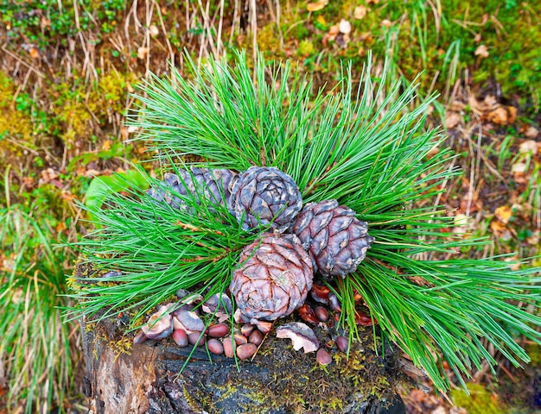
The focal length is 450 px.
What is the depth value of the brown pine cone at (x=271, y=278) in mm? Leave out the unit. 260
Range to the spot at (x=475, y=292) in mm? Leave out the unit. 273
Tell me the distance from the viewpoint to the spot at (x=254, y=211). Report lengths in mm. Leave out the unit. 279
depth of the spot at (x=252, y=332)
Report lengths in mm. Leave out the unit. 273
Depth reading at the spot at (x=134, y=340) in mm? Leave out the unit. 272
